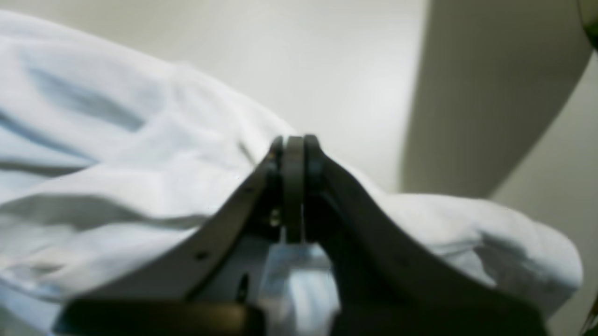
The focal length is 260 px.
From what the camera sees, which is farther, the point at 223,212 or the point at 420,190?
the point at 420,190

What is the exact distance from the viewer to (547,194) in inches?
8.44

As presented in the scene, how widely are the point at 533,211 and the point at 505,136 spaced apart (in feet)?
0.216

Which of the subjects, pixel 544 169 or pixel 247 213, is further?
pixel 544 169

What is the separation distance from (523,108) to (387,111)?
4.88 inches

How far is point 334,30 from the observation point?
0.207 metres

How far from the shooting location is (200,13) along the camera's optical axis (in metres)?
0.200

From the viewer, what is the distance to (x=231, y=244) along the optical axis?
0.207 feet

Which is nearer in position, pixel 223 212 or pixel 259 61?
pixel 223 212

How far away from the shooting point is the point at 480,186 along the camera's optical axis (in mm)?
211

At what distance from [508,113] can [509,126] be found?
1.2 centimetres

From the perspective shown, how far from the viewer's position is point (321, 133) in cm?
20.0

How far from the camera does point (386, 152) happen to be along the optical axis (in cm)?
20.7

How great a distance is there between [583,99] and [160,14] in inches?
14.52

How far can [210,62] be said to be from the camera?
0.646 ft

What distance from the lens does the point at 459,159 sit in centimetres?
21.2

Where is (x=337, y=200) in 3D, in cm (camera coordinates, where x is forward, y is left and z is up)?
(7.9, -1.2, -1.0)

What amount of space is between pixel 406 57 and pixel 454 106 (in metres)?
0.058

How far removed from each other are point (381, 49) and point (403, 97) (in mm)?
43

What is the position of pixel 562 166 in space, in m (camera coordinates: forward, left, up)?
(0.218, -0.227, 0.001)

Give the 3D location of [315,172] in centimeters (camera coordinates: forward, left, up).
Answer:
(9.3, -0.6, -0.2)
